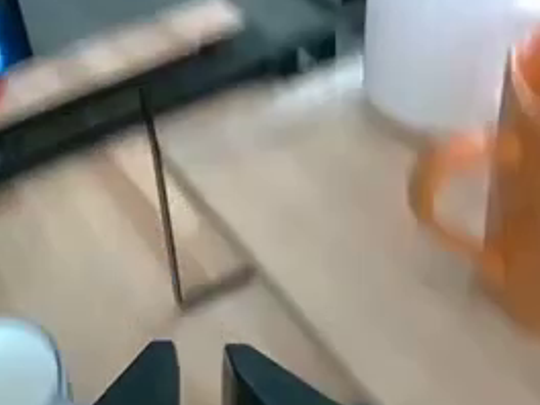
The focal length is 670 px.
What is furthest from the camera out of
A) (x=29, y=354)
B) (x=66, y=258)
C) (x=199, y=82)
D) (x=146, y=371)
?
(x=199, y=82)

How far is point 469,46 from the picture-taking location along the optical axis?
1.038ft

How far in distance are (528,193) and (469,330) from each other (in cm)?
6.8

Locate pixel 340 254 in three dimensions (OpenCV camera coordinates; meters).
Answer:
(0.030, 0.024, 0.307)

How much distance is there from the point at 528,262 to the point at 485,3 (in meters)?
0.116

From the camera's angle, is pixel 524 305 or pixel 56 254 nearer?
pixel 524 305

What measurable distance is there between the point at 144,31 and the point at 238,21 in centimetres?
10.6

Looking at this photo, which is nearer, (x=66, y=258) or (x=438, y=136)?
(x=438, y=136)

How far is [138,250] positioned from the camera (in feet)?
1.693

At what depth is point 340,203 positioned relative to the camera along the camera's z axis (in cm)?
33.1

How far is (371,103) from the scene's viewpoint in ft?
1.207

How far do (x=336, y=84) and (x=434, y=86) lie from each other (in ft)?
0.275

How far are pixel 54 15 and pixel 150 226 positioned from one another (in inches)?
102.25

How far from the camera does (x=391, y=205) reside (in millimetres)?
329

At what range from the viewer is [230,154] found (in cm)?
36.4

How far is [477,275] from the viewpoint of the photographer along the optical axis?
0.972ft

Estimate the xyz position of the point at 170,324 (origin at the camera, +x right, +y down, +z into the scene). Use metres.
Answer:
(-0.070, 0.086, 0.463)

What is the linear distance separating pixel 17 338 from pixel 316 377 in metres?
0.194

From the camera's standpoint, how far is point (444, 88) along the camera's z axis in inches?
13.07

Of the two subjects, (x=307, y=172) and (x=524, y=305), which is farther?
(x=307, y=172)

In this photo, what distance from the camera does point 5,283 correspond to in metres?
0.494

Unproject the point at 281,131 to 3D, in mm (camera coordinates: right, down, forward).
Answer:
(4, -38, 375)

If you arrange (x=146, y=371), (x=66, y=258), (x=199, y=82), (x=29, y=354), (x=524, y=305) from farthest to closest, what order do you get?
(x=199, y=82), (x=66, y=258), (x=29, y=354), (x=524, y=305), (x=146, y=371)
